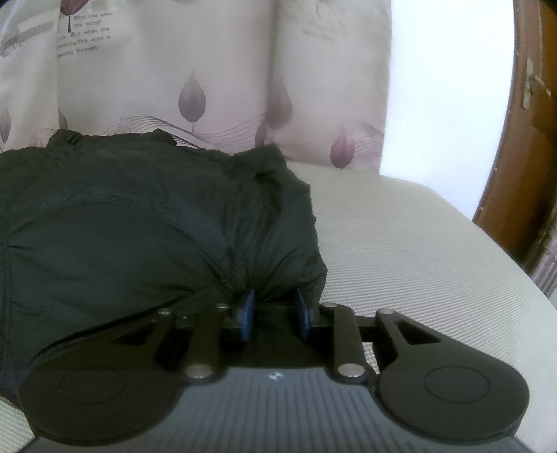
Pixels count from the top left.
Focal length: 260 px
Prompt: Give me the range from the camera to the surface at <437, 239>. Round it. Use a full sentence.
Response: In camera coordinates, the surface at <437, 239> has a depth of 11 inches.

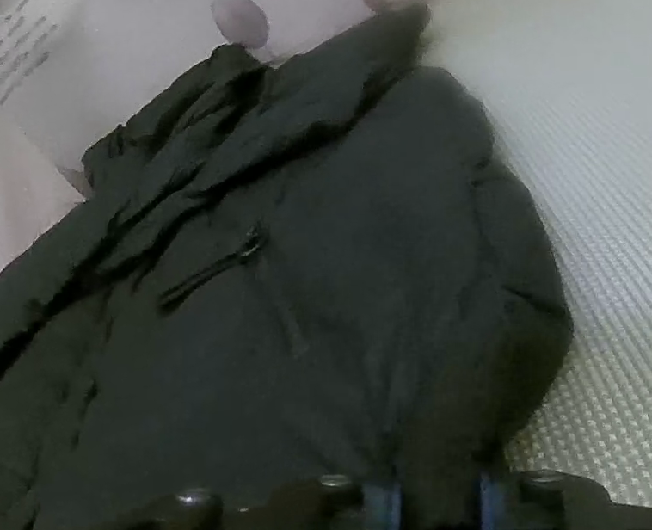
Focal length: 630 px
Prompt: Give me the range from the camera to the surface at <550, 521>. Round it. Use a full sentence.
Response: In camera coordinates, the surface at <550, 521> has a depth of 3 inches.

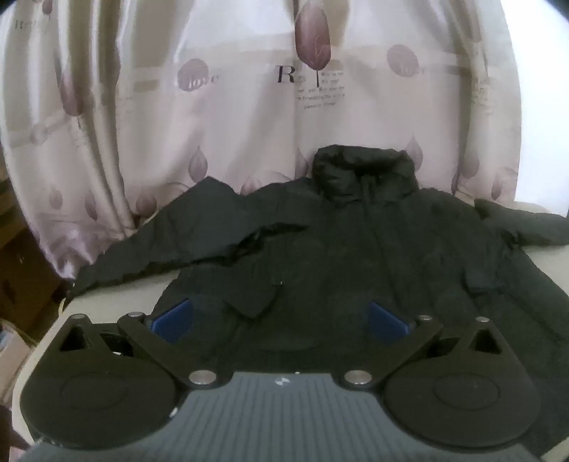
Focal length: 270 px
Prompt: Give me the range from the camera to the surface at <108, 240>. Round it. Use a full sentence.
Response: In camera coordinates, the surface at <108, 240> has a depth of 28 inches.

